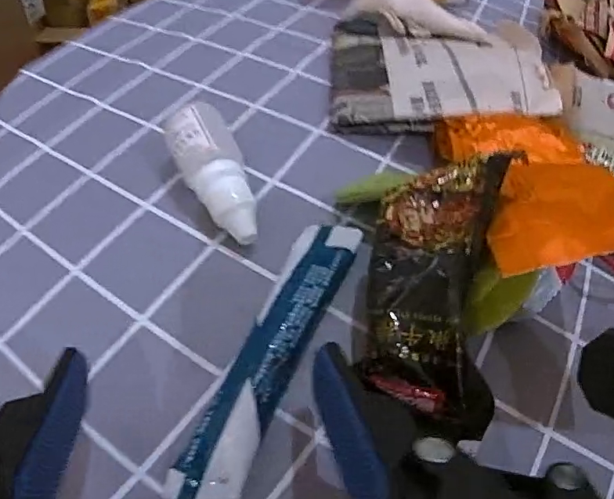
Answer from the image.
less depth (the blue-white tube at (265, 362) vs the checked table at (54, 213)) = the blue-white tube
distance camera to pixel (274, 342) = 138 millimeters
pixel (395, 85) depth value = 210 millimeters
